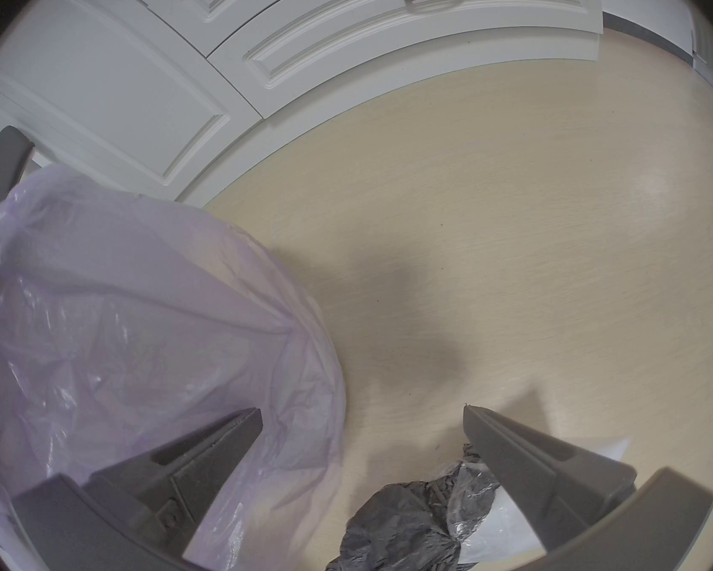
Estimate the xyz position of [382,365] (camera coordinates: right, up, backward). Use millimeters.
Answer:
(25, -74, -197)

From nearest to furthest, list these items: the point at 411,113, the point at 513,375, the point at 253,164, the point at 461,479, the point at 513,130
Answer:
the point at 461,479 → the point at 513,375 → the point at 513,130 → the point at 411,113 → the point at 253,164

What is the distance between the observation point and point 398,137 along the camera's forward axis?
0.30 meters

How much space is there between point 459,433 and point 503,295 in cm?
12.3

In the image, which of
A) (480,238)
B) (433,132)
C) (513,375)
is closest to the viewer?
(513,375)

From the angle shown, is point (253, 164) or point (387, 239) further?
point (253, 164)

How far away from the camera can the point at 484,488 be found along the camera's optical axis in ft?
0.27

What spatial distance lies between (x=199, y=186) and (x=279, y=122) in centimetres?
30.4

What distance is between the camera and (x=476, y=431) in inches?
2.88

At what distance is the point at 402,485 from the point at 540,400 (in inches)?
4.96

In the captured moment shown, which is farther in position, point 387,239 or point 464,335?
point 387,239

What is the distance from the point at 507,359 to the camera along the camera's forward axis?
0.495 feet

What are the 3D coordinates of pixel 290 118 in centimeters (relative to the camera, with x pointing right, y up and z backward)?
(-14.4, 36.7, -40.8)

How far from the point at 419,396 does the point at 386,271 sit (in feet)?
0.41

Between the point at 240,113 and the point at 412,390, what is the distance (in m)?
0.58

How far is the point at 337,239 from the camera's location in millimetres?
278

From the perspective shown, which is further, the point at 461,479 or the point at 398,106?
the point at 398,106

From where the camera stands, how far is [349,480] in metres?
0.17

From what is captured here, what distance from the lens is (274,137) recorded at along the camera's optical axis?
44.4 cm

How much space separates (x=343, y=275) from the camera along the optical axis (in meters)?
0.25

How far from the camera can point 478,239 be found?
0.20 meters

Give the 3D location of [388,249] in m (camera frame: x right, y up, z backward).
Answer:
(0.036, 0.040, -0.239)

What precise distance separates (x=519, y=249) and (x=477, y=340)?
0.310 ft
